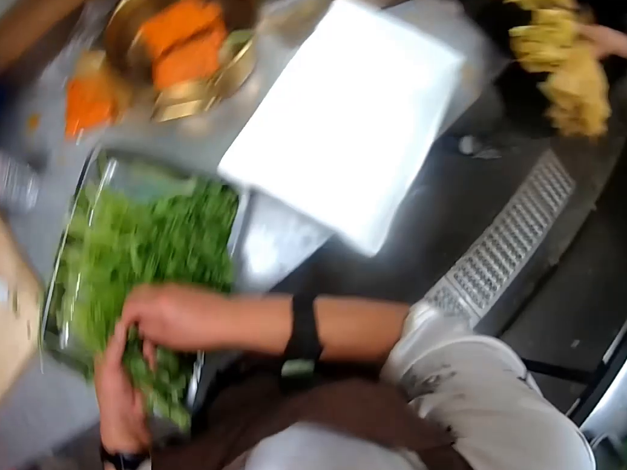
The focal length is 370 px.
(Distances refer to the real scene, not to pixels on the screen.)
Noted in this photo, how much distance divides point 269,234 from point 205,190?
0.408 ft

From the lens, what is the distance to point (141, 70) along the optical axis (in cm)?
60.1

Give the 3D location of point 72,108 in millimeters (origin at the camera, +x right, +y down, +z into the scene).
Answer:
(-452, -224, 561)

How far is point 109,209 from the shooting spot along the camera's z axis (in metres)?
0.561

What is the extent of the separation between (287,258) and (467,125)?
120.1cm

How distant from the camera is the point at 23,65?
58.3 centimetres

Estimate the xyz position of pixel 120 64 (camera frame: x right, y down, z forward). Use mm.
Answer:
(-369, -317, 586)

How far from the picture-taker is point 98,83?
51.9 cm

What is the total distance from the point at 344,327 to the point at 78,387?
1.616 feet

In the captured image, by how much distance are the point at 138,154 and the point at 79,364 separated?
39.1 centimetres

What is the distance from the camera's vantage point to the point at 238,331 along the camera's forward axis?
0.351 m

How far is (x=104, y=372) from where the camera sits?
0.349 m

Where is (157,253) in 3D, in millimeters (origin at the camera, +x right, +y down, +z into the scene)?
(-204, 29, 463)

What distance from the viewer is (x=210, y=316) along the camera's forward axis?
352mm

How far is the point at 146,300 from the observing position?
35.9 centimetres

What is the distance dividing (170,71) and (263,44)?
7.43 inches

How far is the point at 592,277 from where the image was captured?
3.557 ft

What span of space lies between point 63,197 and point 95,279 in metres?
0.207
